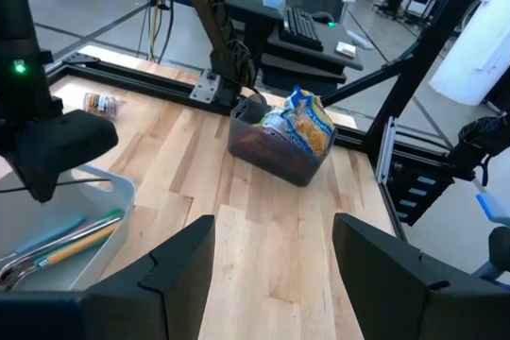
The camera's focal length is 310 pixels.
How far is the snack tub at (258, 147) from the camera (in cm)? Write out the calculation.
Physical size ≈ 18.6 cm
Opposite edges: (231, 117), (322, 161)
Apparent size = √((322 − 231)² + (161 − 117)²) = 101 px
Depth = focal length × physical size ÷ apparent size = 310 × 18.6 ÷ 101 = 57.1 cm
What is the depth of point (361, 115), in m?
2.77
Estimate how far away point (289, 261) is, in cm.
44.9
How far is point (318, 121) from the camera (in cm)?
54.3
